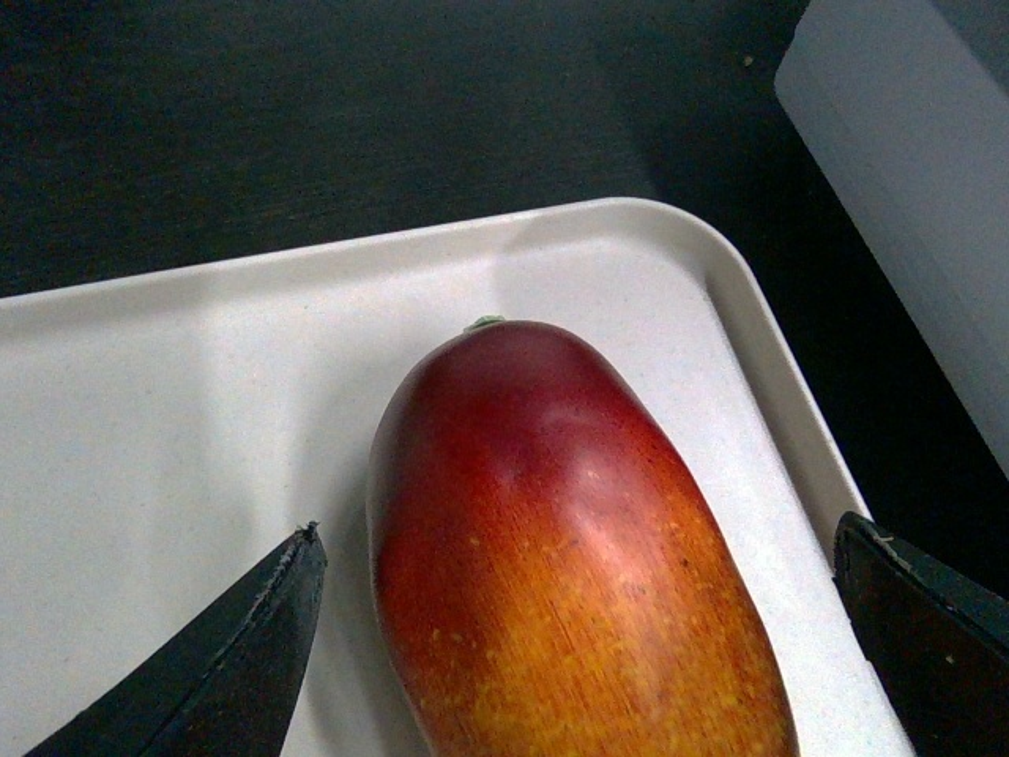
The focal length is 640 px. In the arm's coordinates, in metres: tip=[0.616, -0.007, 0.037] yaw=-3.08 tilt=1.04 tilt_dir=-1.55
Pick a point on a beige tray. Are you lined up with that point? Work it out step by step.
Beige tray: pixel (189, 395)
Spot straight below the gripper: (576, 536)
Offset right in the image ≈ -0.090 m
Offset up in the image ≈ 0.050 m
Image right, in the arm's axes = (cos(yaw), sin(yaw)) = (cos(-3.08), sin(-3.08)) = (-0.998, -0.062)
Image up, in the arm's axes = (-sin(yaw), cos(yaw)) = (0.062, -0.998)
Move = offset right × image right + offset up × image up = -0.090 × (-0.998, -0.062) + 0.050 × (0.062, -0.998) = (0.093, -0.044) m
Goal = tip + move = (0.616, -0.007) + (0.093, -0.044) = (0.709, -0.051) m
Distance to move = √(0.093² + (-0.044)²) = 0.103 m
Lined up (within 0.02 m)? 0.103 ≥ 0.02, so no
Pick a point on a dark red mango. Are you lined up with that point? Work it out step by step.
Dark red mango: pixel (568, 552)
Spot straight below the gripper: (576, 536)
Offset right in the image ≈ -0.003 m
Offset up in the image ≈ -0.005 m
Image right, in the arm's axes = (cos(yaw), sin(yaw)) = (cos(-3.08), sin(-3.08)) = (-0.998, -0.062)
Image up, in the arm's axes = (-sin(yaw), cos(yaw)) = (0.062, -0.998)
Move = offset right × image right + offset up × image up = -0.003 × (-0.998, -0.062) + (-0.005) × (0.062, -0.998) = (0.003, 0.005) m
Goal = tip + move = (0.616, -0.007) + (0.003, 0.005) = (0.619, -0.002) m
Distance to move = √(0.003² + 0.005²) = 0.006 m
Lined up (within 0.02 m)? 0.006 < 0.02, so yes
